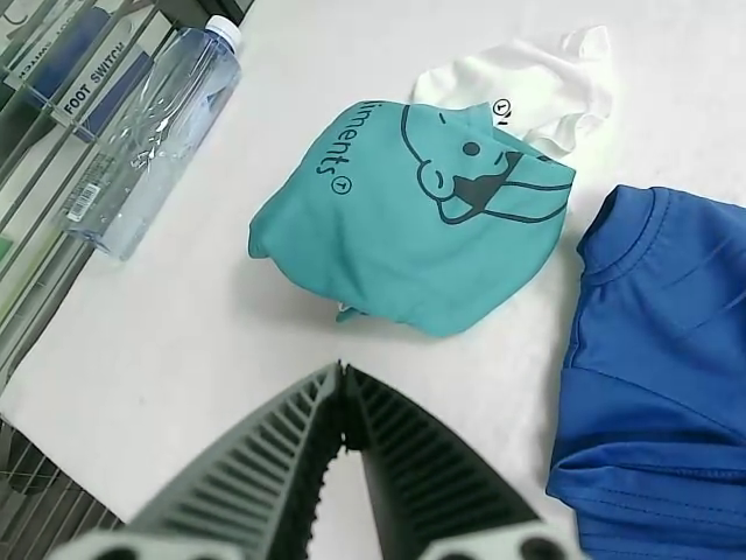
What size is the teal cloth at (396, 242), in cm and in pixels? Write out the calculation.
Physical size ≈ 15.9 cm
Edge pixels: (339, 319), (491, 119)
Apparent size = √((491 − 339)² + (319 − 119)²) = 251 px
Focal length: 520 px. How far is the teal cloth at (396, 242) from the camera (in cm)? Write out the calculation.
Distance from the camera = focal length × physical size ÷ apparent size = 520 × 15.9 ÷ 251 = 32.9 cm
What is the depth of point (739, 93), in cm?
31.2
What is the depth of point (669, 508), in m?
0.24
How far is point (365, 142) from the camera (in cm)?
32.2
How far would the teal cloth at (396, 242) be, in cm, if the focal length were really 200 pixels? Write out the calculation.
Distance from the camera = focal length × physical size ÷ apparent size = 200 × 15.9 ÷ 251 = 12.7 cm
